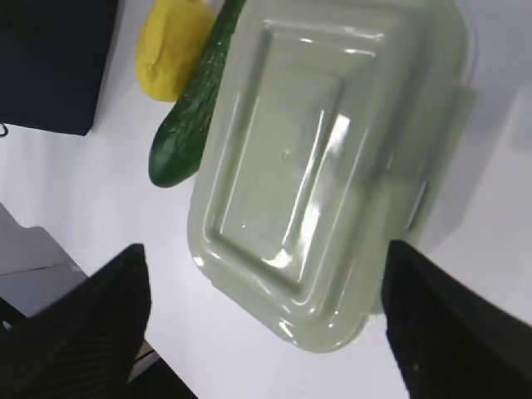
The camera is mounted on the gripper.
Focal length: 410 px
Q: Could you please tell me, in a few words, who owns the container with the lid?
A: Sorry, the photo can't show that.
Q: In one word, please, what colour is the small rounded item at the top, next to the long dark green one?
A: Yellow
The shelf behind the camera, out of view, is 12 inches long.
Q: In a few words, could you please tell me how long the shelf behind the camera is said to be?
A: 12 inches long
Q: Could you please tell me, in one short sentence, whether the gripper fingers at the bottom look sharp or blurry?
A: The gripper fingers at the bottom look blurry.
Q: Am I, at my fingertips, closer than 2.8 centimeters to the lunch box near (319, 165)?
A: no
